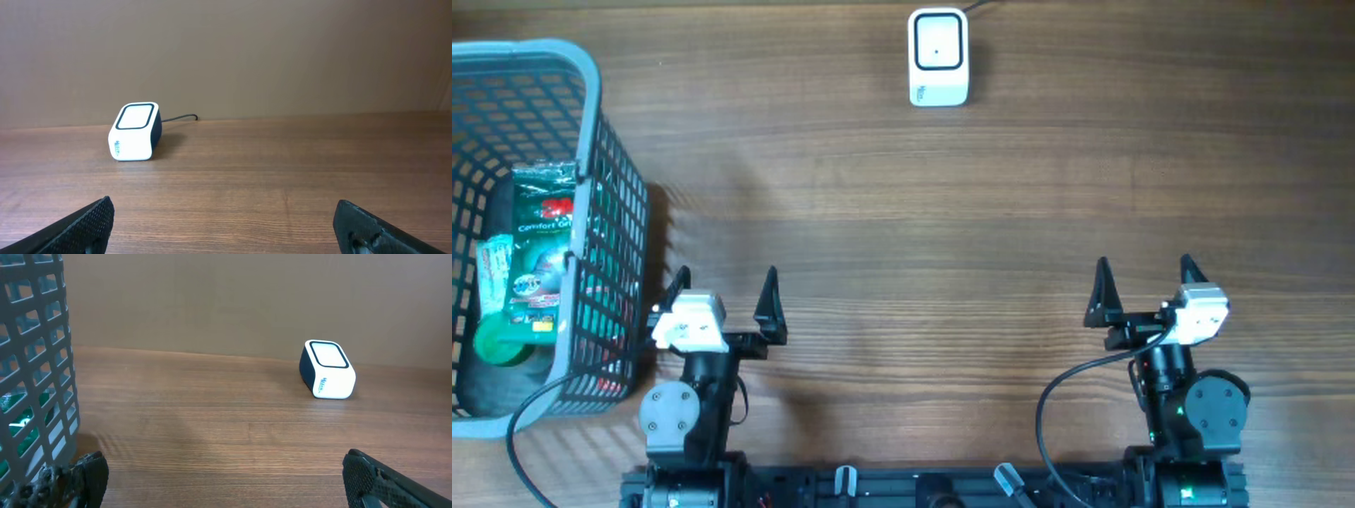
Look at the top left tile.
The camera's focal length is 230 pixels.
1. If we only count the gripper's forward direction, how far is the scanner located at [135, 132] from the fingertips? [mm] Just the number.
339
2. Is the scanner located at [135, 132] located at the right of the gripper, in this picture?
no
